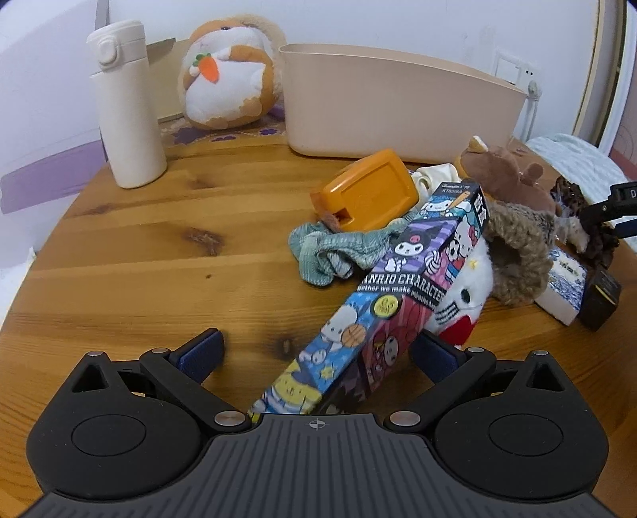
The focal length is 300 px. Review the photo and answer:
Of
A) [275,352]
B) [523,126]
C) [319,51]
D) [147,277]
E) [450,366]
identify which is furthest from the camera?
[523,126]

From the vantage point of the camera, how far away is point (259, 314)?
0.560 ft

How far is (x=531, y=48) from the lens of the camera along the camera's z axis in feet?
1.412

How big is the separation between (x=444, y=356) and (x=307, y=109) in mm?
256

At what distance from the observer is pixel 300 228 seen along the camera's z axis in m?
0.207

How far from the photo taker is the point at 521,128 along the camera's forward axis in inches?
23.27

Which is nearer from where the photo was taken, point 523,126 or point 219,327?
point 219,327

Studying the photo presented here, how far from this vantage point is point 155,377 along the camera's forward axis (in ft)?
0.244

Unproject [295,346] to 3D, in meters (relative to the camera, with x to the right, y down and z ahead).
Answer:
(-0.012, 0.047, 0.157)

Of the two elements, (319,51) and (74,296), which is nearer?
(74,296)

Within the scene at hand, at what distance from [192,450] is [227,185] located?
0.856 feet

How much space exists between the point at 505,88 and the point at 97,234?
435 mm

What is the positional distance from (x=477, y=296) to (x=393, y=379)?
62 mm

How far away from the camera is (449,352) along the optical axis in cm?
10.1

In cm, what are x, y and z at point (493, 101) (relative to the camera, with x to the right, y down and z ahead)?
(18.9, -17.1, 24.6)

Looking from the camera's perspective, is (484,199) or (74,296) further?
(74,296)

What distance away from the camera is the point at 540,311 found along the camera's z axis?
175 mm

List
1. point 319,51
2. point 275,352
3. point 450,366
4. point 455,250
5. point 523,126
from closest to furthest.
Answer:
point 450,366, point 455,250, point 275,352, point 319,51, point 523,126

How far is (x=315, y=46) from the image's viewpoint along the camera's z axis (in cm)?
36.2

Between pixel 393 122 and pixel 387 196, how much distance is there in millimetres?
157

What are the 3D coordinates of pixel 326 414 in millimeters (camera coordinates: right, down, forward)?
(3, 57, 100)

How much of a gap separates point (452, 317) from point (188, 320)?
14.7 centimetres

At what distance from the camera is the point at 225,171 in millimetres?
292
